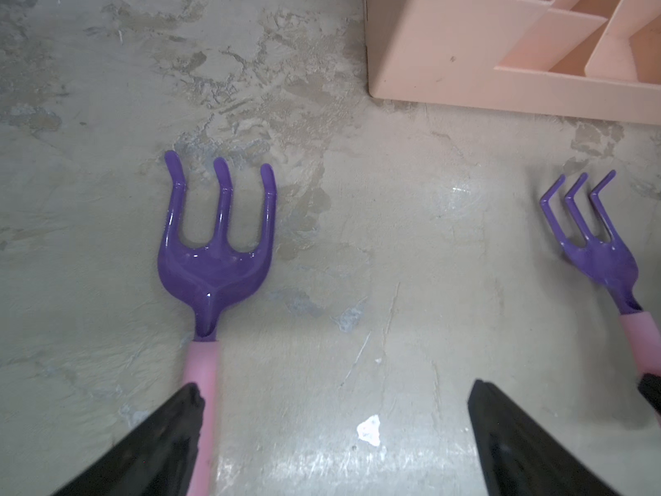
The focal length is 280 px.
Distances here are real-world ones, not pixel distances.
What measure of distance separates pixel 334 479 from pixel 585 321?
226mm

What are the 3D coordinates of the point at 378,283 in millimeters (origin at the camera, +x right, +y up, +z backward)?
(36, -25, -206)

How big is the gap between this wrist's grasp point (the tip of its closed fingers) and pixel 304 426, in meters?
0.109

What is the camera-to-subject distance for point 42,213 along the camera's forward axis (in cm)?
18.9

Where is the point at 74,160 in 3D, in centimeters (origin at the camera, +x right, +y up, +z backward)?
(-17.6, 5.7, -19.7)

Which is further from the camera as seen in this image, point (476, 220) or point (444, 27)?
point (476, 220)

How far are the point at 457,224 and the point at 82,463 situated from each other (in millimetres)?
286

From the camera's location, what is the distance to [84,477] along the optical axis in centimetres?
6.4

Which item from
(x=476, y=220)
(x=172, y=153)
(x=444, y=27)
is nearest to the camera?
(x=444, y=27)

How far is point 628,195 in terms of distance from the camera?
0.246 m

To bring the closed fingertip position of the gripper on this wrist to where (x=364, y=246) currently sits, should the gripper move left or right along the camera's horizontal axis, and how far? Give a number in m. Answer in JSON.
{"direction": "right", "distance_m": 0.022}

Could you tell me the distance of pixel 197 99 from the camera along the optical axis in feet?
0.706

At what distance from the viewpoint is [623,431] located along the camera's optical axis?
0.210 metres

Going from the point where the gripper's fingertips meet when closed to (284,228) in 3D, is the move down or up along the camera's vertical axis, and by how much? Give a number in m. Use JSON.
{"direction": "up", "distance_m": 0.062}

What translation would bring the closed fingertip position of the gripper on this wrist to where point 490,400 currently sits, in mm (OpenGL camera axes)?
(45, 4, 12)

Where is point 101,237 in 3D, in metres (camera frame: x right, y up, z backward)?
(-0.151, 0.006, -0.190)

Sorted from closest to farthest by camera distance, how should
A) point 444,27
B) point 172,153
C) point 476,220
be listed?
point 444,27, point 172,153, point 476,220

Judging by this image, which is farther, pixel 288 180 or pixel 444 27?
pixel 288 180

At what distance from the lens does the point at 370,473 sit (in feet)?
0.605

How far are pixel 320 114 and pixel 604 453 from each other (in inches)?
12.98

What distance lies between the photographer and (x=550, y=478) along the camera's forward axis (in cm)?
6.1

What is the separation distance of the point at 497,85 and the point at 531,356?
20.0 centimetres

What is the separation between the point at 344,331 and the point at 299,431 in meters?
0.065

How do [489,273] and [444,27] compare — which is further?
[489,273]

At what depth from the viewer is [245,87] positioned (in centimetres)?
22.2

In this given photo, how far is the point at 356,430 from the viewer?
0.188 metres

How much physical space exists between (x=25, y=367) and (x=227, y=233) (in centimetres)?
13.4
